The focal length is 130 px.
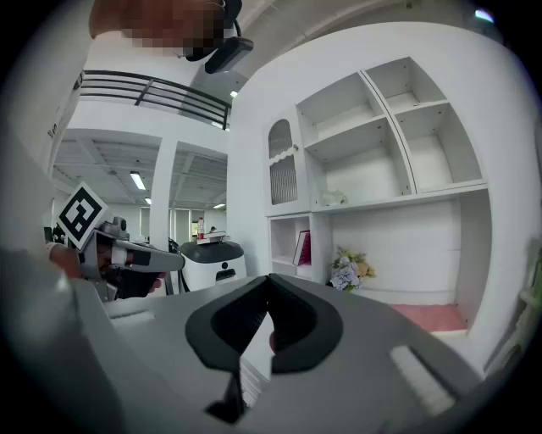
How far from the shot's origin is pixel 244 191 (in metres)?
1.447

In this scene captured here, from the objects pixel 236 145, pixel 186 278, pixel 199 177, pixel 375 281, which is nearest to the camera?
pixel 375 281

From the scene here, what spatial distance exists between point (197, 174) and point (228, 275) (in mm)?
2763

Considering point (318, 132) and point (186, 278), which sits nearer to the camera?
point (318, 132)

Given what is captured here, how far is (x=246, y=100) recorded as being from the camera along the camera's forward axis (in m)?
1.549

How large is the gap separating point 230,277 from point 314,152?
3.391ft

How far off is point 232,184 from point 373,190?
1.589 m

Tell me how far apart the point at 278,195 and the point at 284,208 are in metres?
0.092

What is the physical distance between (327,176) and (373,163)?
284 millimetres

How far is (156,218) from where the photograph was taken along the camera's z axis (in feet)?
4.008

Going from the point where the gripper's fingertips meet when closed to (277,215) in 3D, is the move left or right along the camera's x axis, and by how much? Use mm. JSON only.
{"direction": "right", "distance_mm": 47}

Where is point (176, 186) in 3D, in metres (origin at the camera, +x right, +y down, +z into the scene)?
(-2.870, -0.835, 3.368)

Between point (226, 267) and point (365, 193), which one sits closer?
point (365, 193)

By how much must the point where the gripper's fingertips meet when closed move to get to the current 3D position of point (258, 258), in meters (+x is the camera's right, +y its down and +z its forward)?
(-0.104, 0.383, 1.092)

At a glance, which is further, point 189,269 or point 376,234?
point 189,269

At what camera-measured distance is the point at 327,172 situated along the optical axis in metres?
0.749

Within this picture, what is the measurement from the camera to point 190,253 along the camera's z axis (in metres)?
0.879

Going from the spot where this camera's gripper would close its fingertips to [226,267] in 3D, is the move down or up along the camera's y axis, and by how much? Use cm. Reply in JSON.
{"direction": "down", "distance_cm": 35.3}

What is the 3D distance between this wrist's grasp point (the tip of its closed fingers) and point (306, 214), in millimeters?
513

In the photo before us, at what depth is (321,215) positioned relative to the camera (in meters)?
0.631

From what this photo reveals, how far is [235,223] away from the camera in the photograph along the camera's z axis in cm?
160.5

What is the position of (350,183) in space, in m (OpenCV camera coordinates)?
(0.454, -0.174, 0.646)

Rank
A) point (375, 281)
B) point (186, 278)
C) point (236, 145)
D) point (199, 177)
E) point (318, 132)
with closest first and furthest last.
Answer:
point (375, 281) → point (318, 132) → point (186, 278) → point (236, 145) → point (199, 177)

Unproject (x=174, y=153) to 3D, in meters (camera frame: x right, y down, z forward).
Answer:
(-1.271, -0.804, 1.379)

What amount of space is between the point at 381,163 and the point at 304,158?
16.51 inches

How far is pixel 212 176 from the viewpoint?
9.851 ft

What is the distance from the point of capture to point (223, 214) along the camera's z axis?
5703mm
